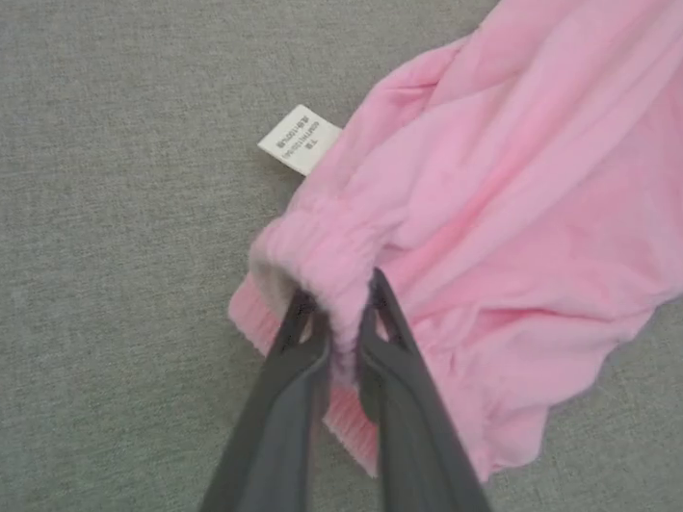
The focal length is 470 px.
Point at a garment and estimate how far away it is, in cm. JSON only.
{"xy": [568, 161], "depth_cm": 17.2}
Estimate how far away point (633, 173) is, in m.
0.204
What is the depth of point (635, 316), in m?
0.182
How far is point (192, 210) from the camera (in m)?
0.173
